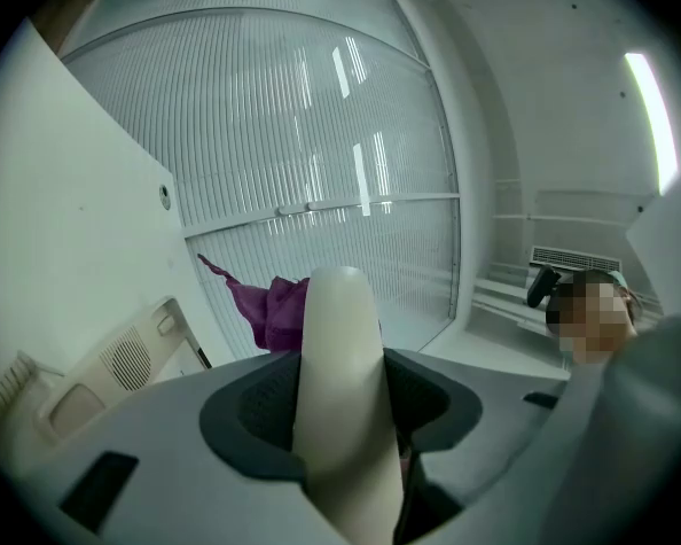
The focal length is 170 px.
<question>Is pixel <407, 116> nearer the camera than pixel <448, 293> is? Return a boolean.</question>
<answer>True</answer>
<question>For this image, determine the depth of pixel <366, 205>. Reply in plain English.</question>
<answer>The camera sees pixel <366, 205> at a depth of 74.0 cm.</answer>
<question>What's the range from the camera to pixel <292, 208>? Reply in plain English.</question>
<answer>In camera coordinates, pixel <292, 208> has a depth of 56.4 cm.</answer>
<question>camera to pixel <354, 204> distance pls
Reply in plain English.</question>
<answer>Pixel <354, 204> appears at a camera distance of 69.4 cm.</answer>
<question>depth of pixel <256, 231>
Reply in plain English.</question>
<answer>The camera sees pixel <256, 231> at a depth of 54.7 cm.</answer>
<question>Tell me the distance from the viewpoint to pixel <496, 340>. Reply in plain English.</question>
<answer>Relative to the camera, pixel <496, 340> sits at a depth of 139.4 cm.</answer>
